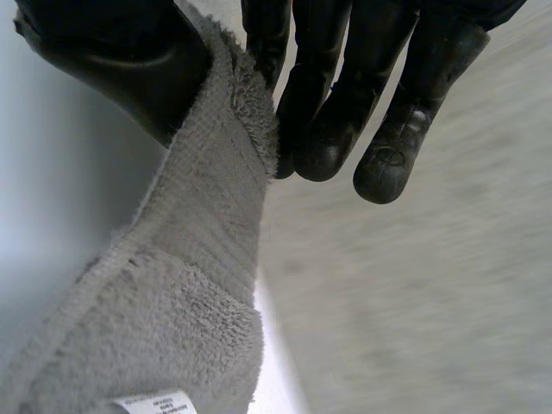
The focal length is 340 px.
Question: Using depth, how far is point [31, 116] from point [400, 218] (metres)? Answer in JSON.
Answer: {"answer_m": 0.517}

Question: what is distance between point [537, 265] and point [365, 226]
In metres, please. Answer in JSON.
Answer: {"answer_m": 0.246}

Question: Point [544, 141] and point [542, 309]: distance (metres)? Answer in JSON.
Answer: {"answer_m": 0.240}

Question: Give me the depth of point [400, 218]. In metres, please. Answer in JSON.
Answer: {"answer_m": 0.557}

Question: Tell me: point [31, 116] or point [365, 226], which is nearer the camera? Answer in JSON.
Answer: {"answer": "point [31, 116]"}

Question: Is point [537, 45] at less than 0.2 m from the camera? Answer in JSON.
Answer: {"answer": false}

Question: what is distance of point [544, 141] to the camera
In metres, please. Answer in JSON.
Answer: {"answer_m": 0.493}

